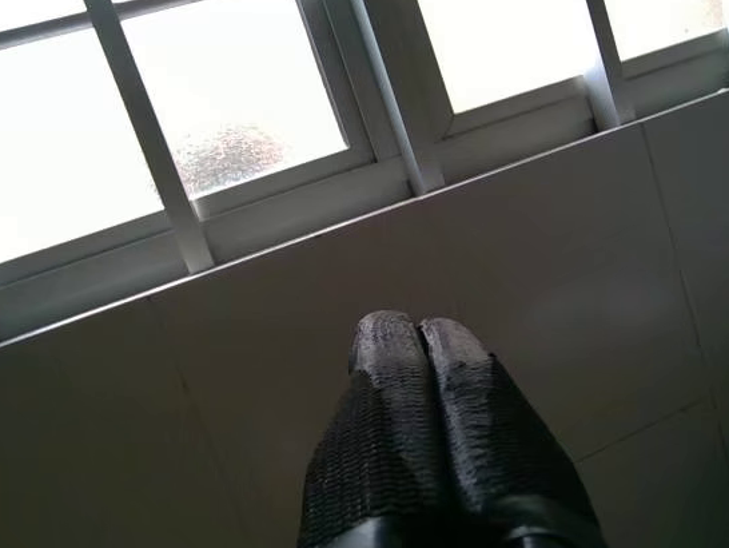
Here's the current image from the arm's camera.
**Question:** Is distance camera to pixel 330,300 smaller than 22cm? Return a boolean.
**Answer:** False

**Question:** Who is nearer to the camera, pixel 606,146 or pixel 646,58?
**Answer:** Pixel 606,146.

**Question:** Checking: how far is pixel 630,197 from my camera right now?
**Answer:** About 38.4cm.

**Question:** Kindly provide the distance between pixel 242,293 and pixel 630,197.
**Answer:** About 27.9cm.

**Question:** what is the distance from camera to pixel 242,293 minus the distance to pixel 459,433
**Answer:** About 26.2cm.

**Question:** Determine the distance from pixel 459,433 to pixel 443,352.
**Answer:** About 1.7cm.

**Question:** From where this photo was taken, how far away is pixel 443,352?
**Answer:** About 8.0cm.

**Question:** How much is the distance from pixel 330,300 to pixel 606,146?
**Answer:** About 22.2cm.

